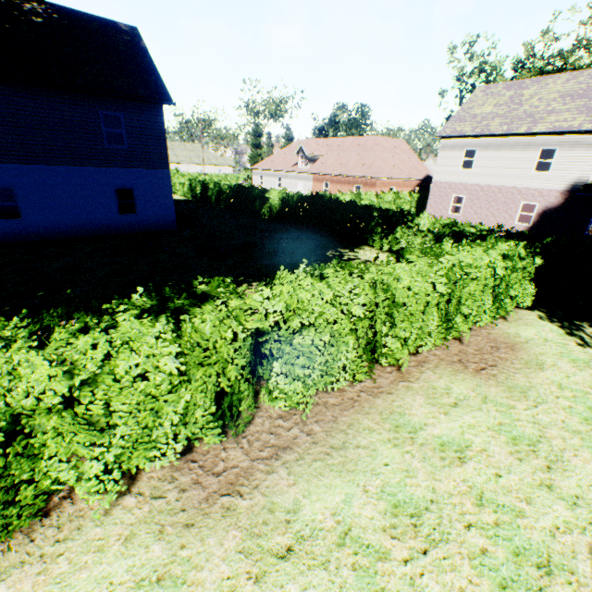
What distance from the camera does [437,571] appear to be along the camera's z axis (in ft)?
10.8

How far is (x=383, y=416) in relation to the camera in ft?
17.5

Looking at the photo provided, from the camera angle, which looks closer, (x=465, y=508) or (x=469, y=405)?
(x=465, y=508)

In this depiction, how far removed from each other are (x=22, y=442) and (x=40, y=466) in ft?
1.35

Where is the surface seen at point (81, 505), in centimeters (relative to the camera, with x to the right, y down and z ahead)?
(-269, 263, 372)

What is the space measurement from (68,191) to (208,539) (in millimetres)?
17526

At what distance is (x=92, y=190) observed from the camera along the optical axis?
610 inches

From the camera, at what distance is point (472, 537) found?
11.8ft

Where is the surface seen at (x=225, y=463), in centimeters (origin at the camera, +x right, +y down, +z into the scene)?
(-104, 246, 433)

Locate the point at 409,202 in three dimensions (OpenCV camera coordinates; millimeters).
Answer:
(11066, -9169, 28906)

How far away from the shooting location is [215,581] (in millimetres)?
3111

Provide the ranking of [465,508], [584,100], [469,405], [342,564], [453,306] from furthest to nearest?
[584,100], [453,306], [469,405], [465,508], [342,564]

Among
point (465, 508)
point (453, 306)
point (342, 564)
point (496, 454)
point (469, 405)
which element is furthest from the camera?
point (453, 306)

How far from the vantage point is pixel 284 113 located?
6819 centimetres

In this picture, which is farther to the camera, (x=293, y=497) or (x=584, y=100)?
(x=584, y=100)

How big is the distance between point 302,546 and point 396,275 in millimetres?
4767

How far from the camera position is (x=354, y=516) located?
12.3 feet

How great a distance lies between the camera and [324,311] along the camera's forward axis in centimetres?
462

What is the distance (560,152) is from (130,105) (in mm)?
26011

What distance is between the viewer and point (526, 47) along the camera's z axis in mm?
29609

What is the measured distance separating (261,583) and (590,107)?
28.9 metres

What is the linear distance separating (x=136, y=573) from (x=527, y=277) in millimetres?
10487

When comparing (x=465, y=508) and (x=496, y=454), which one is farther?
(x=496, y=454)
